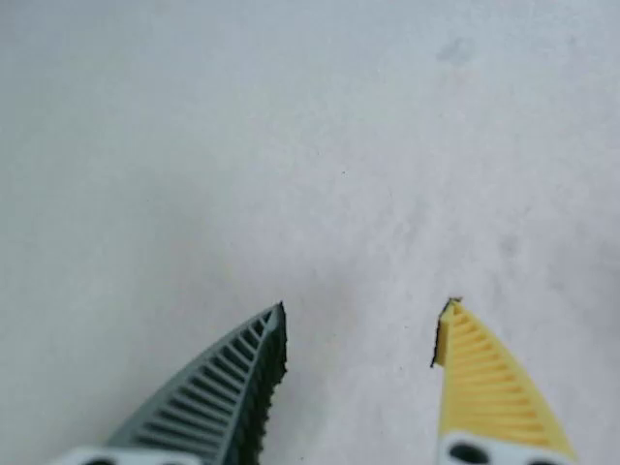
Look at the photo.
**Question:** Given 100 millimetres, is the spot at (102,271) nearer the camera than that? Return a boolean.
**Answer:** False

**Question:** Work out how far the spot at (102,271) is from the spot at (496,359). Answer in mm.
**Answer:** My estimate is 180 millimetres.

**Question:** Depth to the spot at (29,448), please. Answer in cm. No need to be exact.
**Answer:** It's 17 centimetres away.

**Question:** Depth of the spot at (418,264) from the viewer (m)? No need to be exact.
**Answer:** 0.20 metres.

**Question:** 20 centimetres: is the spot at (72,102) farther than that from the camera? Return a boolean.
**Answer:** True

